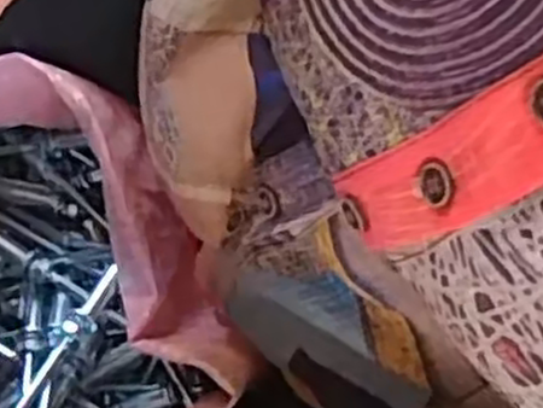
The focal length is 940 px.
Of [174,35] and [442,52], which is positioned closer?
[442,52]

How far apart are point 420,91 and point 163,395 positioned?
0.943 ft

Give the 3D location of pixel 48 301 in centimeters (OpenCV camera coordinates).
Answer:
(-12.2, 5.3, 50.7)

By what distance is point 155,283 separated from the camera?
47.3 cm

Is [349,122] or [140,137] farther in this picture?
[140,137]

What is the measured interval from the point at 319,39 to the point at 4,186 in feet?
0.99

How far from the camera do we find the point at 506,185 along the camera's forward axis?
0.25 meters

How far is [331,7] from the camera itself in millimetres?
277

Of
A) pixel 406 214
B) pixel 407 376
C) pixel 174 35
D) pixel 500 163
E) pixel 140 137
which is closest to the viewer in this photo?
pixel 500 163

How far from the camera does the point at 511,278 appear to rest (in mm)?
268

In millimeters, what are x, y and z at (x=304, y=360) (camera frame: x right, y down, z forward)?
(14, 67, 409)

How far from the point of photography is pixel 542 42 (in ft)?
0.77

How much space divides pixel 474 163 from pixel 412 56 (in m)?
0.03

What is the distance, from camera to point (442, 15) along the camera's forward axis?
0.25m

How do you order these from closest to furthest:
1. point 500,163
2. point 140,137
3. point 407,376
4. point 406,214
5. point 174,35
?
point 500,163, point 406,214, point 407,376, point 174,35, point 140,137

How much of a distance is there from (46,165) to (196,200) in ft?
0.51

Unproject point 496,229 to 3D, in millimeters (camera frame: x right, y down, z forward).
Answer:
(61, 7, 263)

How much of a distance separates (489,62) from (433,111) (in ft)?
0.07

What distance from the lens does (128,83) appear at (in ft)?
1.63

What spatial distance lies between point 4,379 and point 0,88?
0.16 metres

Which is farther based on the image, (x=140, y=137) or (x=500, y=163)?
(x=140, y=137)

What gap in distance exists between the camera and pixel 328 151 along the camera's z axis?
30.1cm

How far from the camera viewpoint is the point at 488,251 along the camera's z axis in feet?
0.88
